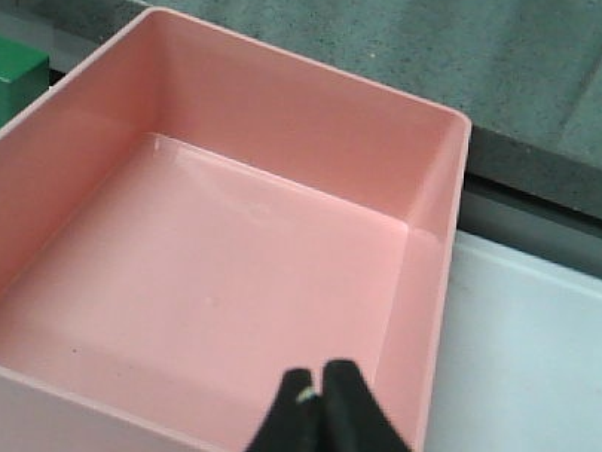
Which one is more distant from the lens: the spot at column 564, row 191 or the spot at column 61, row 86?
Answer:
The spot at column 564, row 191.
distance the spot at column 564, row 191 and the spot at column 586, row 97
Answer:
Roughly 0.118 meters.
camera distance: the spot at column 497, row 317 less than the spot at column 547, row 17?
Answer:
Yes.
